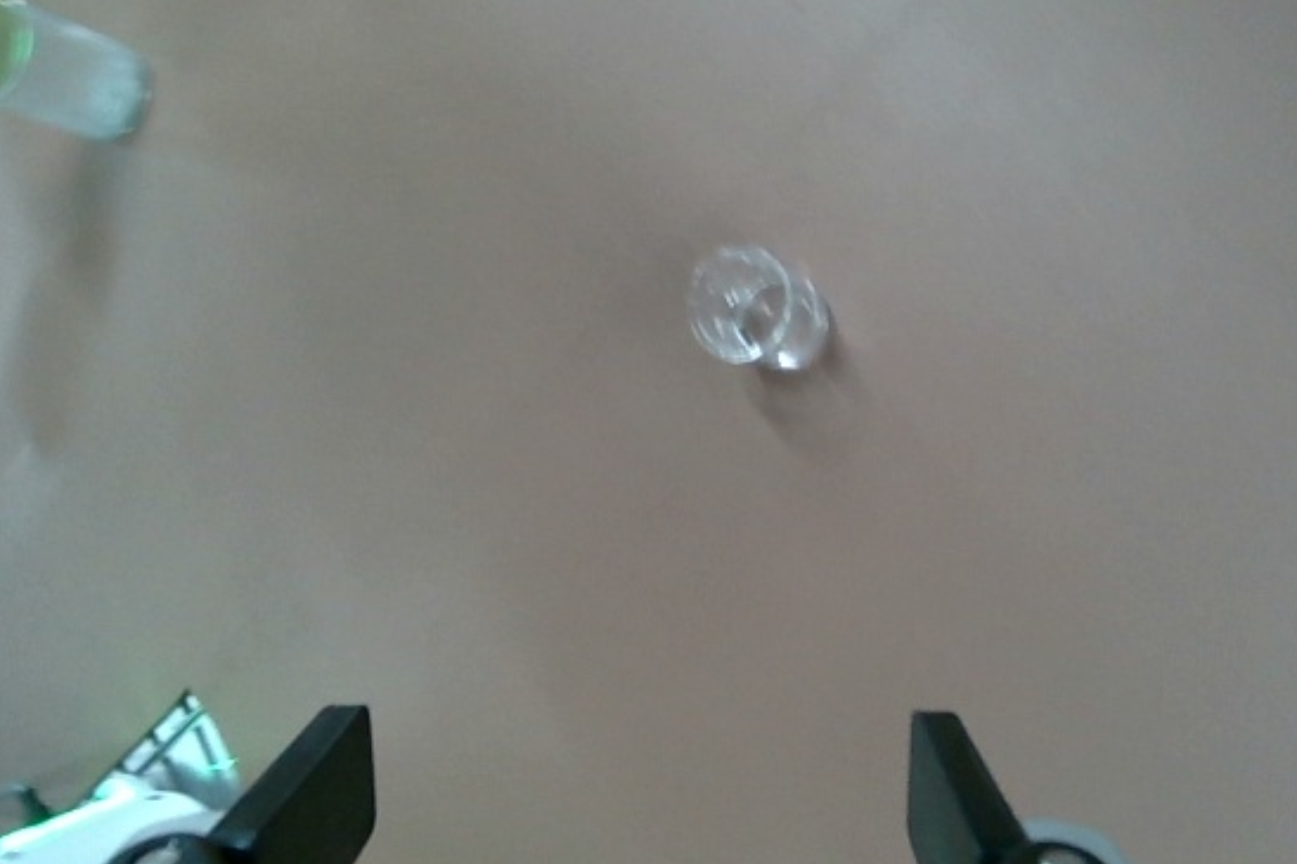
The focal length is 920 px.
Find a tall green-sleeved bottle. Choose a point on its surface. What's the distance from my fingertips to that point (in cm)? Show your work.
Where the fingertips would meet: at (649, 729), depth ≈ 16.4 cm
Tall green-sleeved bottle: at (55, 76), depth ≈ 61.6 cm
Ahead = object depth - fingertip depth = 61.6 - 16.4 = 45.2 cm
Right of the fingertips ≈ -43.3 cm
Down from the fingertips ≈ -27.7 cm
Distance = √(ahead² + right² + down²) = √(45.2² + (-43.3)² + (-27.7)²) = 68.4 cm
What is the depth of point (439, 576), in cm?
51.8
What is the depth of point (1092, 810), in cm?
36.7
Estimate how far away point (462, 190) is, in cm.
53.2
